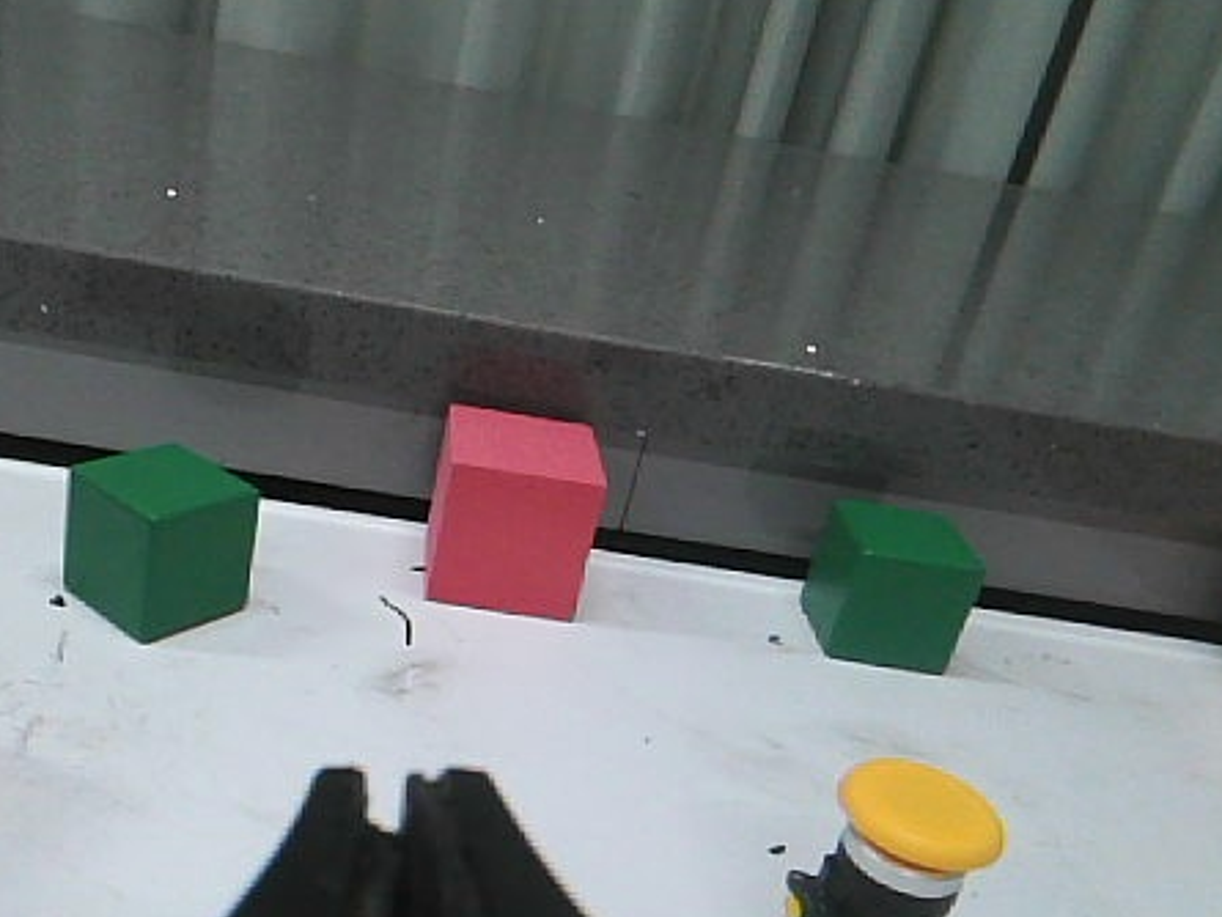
Operator: Of right or left, which half of the picture lacks the green cube at (160, 525)?
Robot: Right.
Operator: To move the green cube at (160, 525) toward the middle of the image, do I slide it right or left?
Robot: Right.
